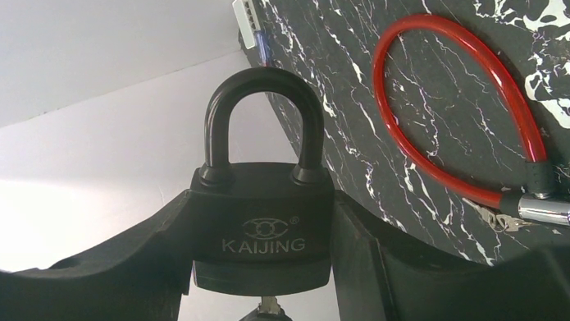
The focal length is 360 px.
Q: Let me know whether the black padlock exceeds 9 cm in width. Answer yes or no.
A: no
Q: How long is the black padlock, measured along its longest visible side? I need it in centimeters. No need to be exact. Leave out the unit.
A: 9
